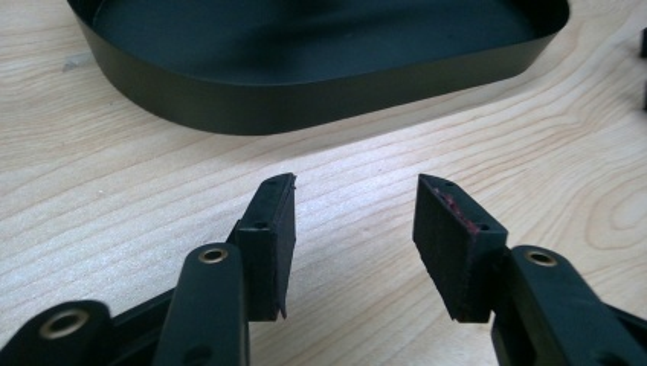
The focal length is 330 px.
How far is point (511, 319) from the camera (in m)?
0.065
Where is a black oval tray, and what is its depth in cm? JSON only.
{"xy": [237, 66], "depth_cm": 16.8}
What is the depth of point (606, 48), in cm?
25.9
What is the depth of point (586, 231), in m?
0.156
